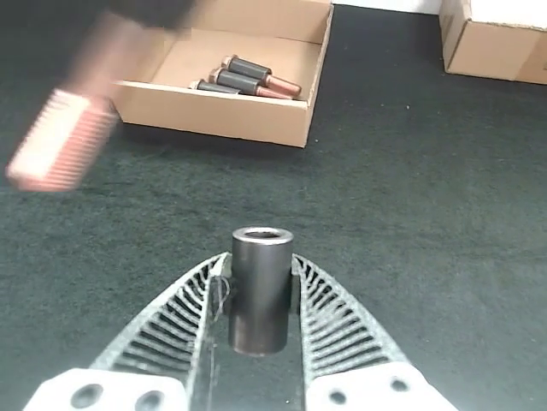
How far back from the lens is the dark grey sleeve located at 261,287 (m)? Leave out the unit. 0.120
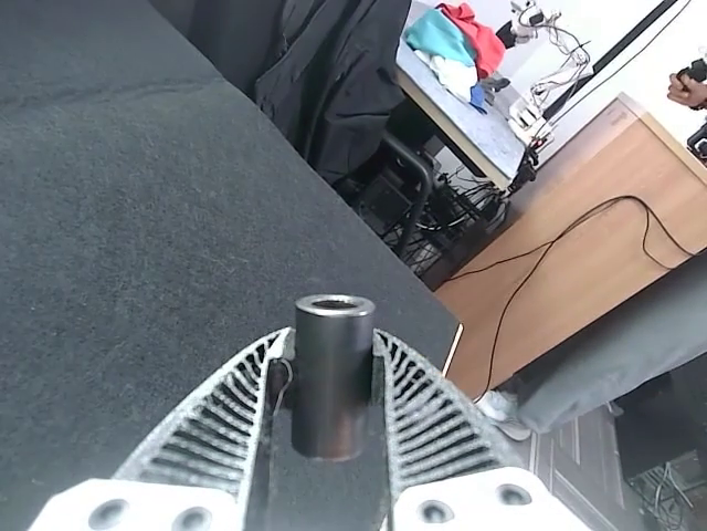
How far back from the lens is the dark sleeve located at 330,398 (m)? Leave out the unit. 0.121
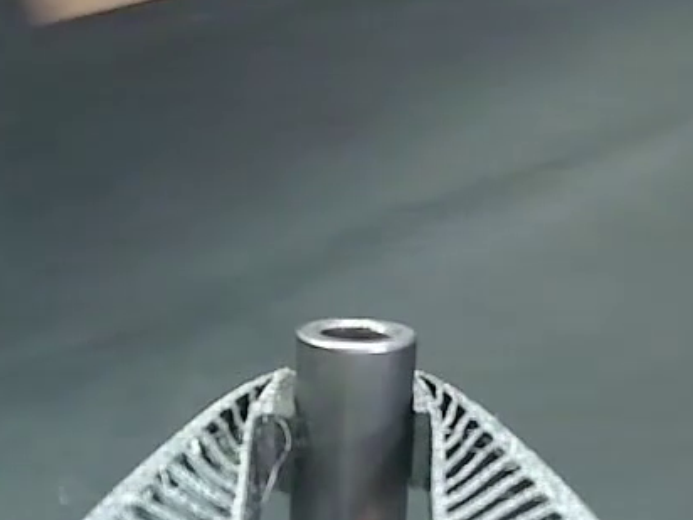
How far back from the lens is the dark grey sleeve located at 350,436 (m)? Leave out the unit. 0.119
